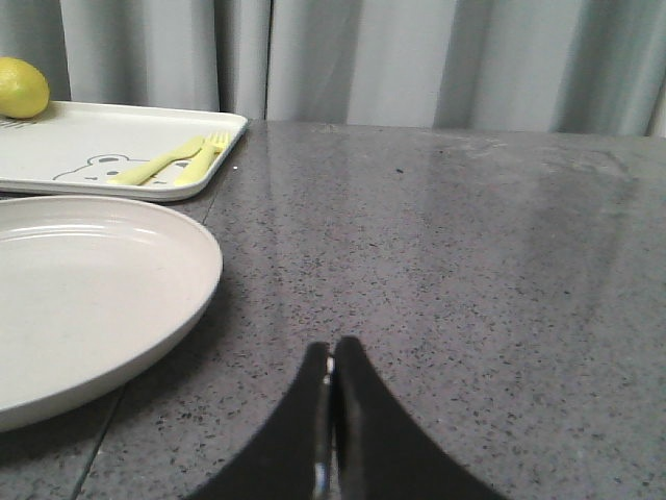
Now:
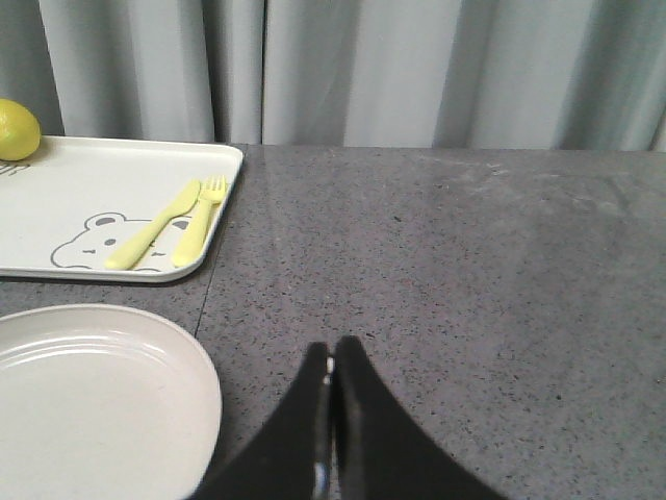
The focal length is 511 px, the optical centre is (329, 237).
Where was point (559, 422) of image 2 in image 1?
[567, 309]
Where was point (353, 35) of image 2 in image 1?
[356, 15]
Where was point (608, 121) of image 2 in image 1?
[604, 107]
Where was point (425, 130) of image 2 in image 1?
[425, 110]
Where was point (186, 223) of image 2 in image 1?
[188, 164]
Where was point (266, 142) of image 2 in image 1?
[270, 118]
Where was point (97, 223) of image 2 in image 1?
[100, 161]
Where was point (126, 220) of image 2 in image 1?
[129, 160]
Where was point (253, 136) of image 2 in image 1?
[257, 113]
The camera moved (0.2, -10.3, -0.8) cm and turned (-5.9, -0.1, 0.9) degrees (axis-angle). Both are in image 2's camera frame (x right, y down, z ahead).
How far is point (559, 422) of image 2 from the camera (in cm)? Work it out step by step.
Same point in image 1: (567, 309)
Lens distortion: small
Corrected for the turn = (567, 309) rotated by (5.9, 0.1, -0.9) degrees = (567, 252)
Shift in y = 252 - 422 = -170 px
Pixels from centre = 252 - 237 = 15 px
Depth = (focal length * move down - pixels from centre * move ahead) / shift = (511 * (-10.3) - 15 * (-0.8)) / (-170) = (-5263.3 - (-12)) / (-170) = -5251.3 / (-170) = 30.9 cm
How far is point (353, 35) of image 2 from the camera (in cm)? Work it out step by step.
Same point in image 1: (356, 15)
Lens distortion: small
Corrected for the turn = (356, 15) rotated by (5.9, 0.1, -0.9) degrees = (354, -51)
Shift in y = -51 - 35 = -86 px
Pixels from centre = -51 - 237 = -288 px
Depth = (focal length * move down - pixels from centre * move ahead) / shift = (511 * (-10.3) - (-288) * (-0.8)) / (-86) = (-5263.3 - 230.4) / (-86) = -5493.7 / (-86) = 63.9 cm
